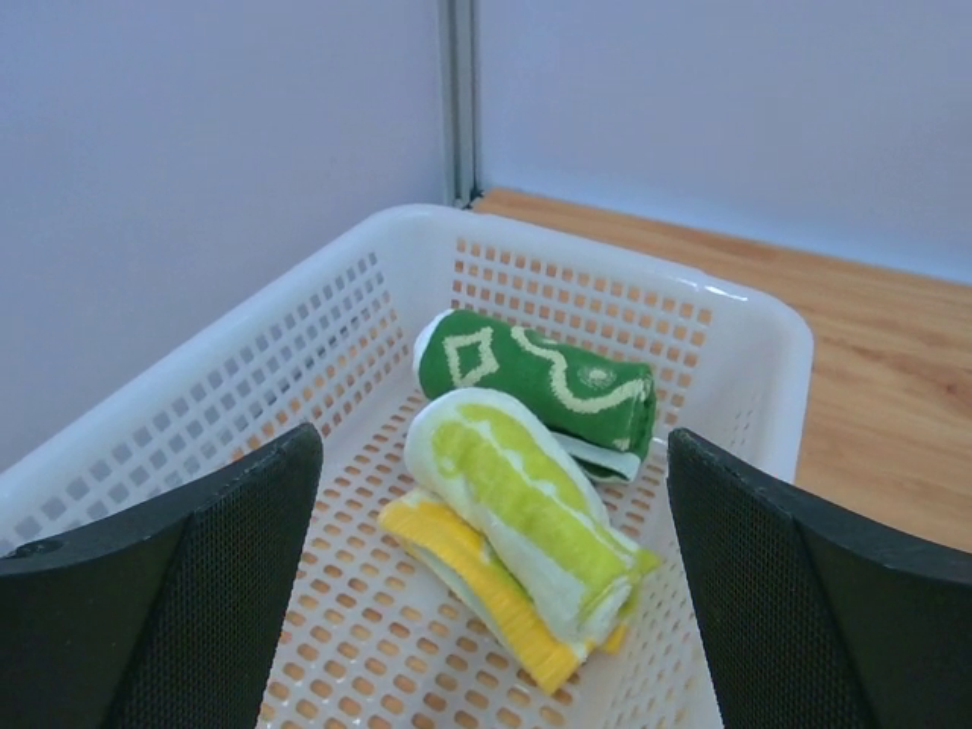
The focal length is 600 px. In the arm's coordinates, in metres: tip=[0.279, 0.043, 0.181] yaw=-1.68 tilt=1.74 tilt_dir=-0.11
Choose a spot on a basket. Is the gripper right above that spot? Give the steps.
Basket: at (380, 649)
Spot straight below the gripper: (492, 709)
Gap right in the picture ≈ -0.052 m
Gap up in the picture ≈ 0.025 m
Picture right, in the arm's axes = (cos(yaw), sin(yaw)) = (cos(-1.68), sin(-1.68)) = (-0.109, -0.994)
Picture up, in the arm's axes = (-sin(yaw), cos(yaw)) = (0.994, -0.109)
Move = gap right × picture right + gap up × picture up = -0.052 × (-0.109, -0.994) + 0.025 × (0.994, -0.109) = (0.031, 0.049) m
Goal = tip + move = (0.279, 0.043) + (0.031, 0.049) = (0.310, 0.092) m
Distance to move = √(0.031² + 0.049²) = 0.058 m
Lined up (within 0.02 m)? 0.058 ≥ 0.02, so no
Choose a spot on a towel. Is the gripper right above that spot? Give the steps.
Towel: at (593, 398)
Spot straight below the gripper: (492, 709)
Gap right in the picture ≈ 0.052 m
Gap up in the picture ≈ 0.128 m
Picture right, in the arm's axes = (cos(yaw), sin(yaw)) = (cos(-1.68), sin(-1.68)) = (-0.109, -0.994)
Picture up, in the arm's axes = (-sin(yaw), cos(yaw)) = (0.994, -0.109)
Move = gap right × picture right + gap up × picture up = 0.052 × (-0.109, -0.994) + 0.128 × (0.994, -0.109) = (0.122, -0.066) m
Goal = tip + move = (0.279, 0.043) + (0.122, -0.066) = (0.401, -0.023) m
Distance to move = √(0.122² + (-0.066)²) = 0.139 m
Lined up (within 0.02 m)? 0.139 ≥ 0.02, so no
